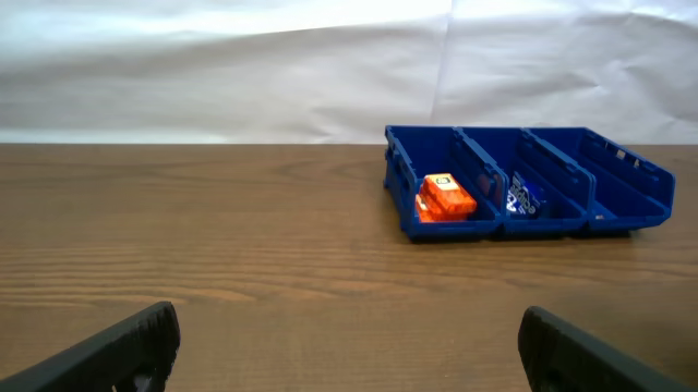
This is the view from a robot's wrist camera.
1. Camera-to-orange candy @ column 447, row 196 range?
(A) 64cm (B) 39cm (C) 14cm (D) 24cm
B
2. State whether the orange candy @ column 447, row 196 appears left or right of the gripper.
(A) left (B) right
B
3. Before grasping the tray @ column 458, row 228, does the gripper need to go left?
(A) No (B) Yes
A
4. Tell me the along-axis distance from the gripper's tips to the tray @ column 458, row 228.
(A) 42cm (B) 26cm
B
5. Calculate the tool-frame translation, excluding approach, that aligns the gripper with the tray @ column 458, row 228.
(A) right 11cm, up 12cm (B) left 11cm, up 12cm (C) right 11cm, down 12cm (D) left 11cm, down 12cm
C
